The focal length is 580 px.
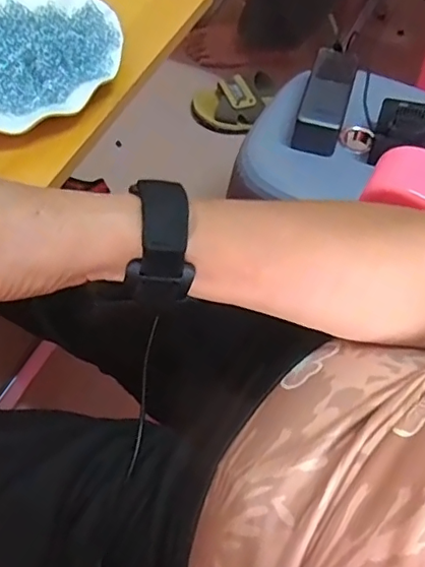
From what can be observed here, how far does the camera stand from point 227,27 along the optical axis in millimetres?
1163

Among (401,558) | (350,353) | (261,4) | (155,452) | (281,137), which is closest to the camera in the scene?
(401,558)

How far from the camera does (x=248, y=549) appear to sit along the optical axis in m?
0.292

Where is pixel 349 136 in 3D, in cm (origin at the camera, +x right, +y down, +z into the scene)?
(17.6, -19.0, 75.6)

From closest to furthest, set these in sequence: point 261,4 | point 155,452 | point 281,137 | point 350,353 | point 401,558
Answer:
1. point 401,558
2. point 350,353
3. point 155,452
4. point 281,137
5. point 261,4

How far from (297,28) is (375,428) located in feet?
3.369

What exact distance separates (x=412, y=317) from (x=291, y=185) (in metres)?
0.402

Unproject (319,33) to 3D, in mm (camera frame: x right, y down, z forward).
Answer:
(211, -494, 1148)

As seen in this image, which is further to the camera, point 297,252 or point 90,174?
point 90,174

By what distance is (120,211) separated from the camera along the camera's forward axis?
0.266 metres

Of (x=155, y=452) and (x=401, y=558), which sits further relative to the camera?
(x=155, y=452)

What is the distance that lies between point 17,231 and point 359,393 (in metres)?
0.195

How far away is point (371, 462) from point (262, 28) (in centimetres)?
105.5

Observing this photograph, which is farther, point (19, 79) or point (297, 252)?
point (19, 79)

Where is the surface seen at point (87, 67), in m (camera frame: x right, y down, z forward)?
(-0.102, -0.178, 0.467)

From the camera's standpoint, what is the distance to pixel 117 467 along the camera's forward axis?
43.1 cm

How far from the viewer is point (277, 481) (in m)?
0.297

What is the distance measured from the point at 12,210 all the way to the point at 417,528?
21.7 cm

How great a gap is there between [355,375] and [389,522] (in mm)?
90

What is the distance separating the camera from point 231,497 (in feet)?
1.019

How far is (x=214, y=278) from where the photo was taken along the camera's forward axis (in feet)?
0.977

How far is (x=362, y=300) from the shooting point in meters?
0.314

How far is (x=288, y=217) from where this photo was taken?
0.303 m
